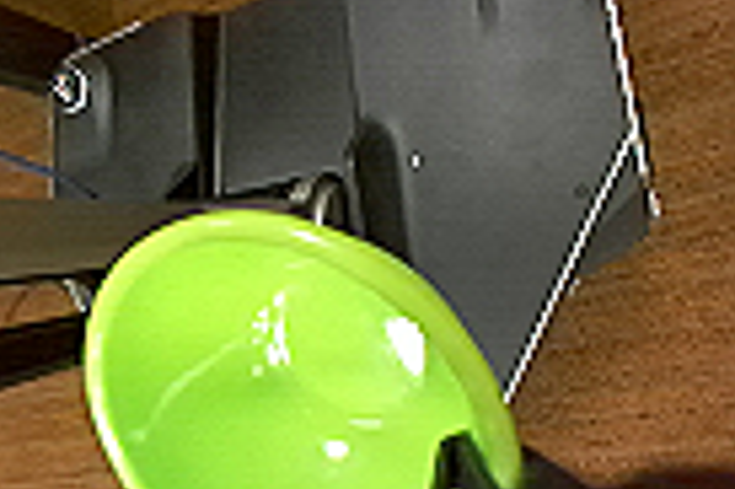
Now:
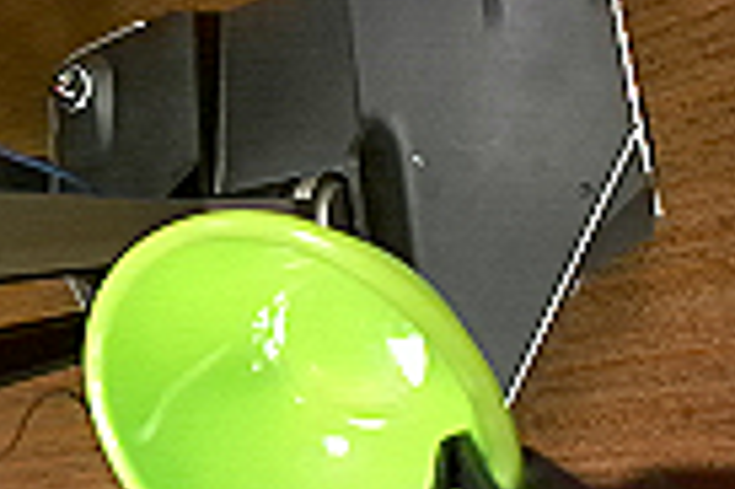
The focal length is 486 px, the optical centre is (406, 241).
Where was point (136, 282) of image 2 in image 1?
on the gripper
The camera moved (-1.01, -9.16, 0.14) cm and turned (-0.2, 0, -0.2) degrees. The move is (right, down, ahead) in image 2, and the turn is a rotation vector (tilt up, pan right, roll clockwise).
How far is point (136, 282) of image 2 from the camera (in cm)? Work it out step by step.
Same point in image 1: it moves with the camera, so can't triangulate
Depth by eye ~ 13.9 cm
